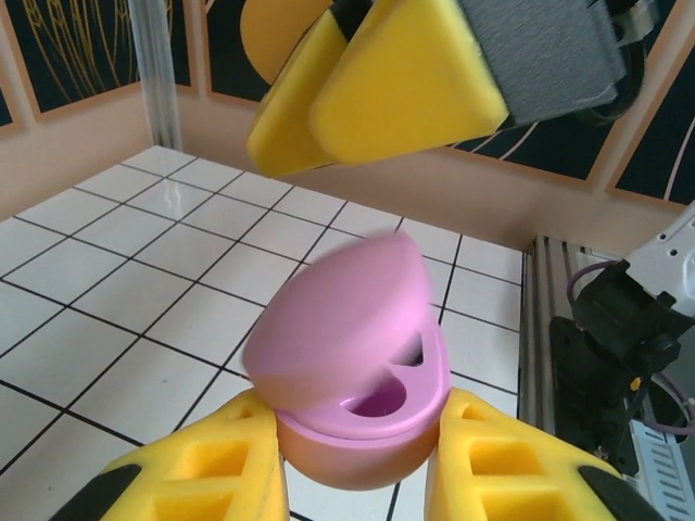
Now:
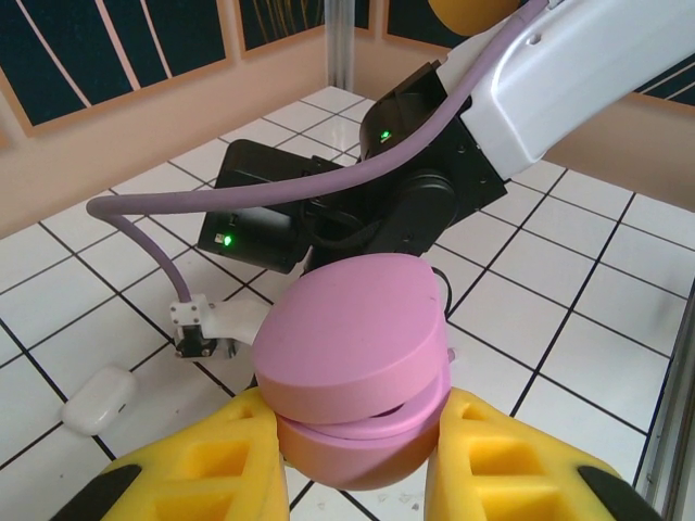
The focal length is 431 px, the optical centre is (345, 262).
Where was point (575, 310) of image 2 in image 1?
hidden
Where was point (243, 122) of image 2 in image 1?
[47, 194]
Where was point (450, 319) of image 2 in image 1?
hidden
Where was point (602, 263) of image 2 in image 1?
[447, 309]
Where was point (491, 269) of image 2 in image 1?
hidden
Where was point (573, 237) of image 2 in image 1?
hidden
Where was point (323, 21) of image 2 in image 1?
[137, 77]
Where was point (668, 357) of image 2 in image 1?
[516, 395]
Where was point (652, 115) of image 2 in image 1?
[464, 166]
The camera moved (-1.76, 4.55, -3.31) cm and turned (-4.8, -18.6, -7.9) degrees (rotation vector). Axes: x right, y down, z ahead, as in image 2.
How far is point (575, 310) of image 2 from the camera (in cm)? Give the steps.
Same point in image 1: hidden, so can't triangulate
Depth by eye ≈ 46.4 cm
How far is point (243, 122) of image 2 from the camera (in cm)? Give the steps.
Same point in image 1: (47, 194)
Lens distortion: small
Without the rotation = (47, 194) rotated by (4.8, 18.6, 7.9) degrees = (230, 142)
Disparity in y = 142 - 122 = 20 px
Pixels from centre = 142 - 262 = -120 px
Depth = (focal length * move down - pixels from centre * move ahead) / disparity = (431 * 4.55 - (-120) * (-3.31)) / 20 = (1961.05 - 397.2) / 20 = 1563.85 / 20 = 78.2 cm
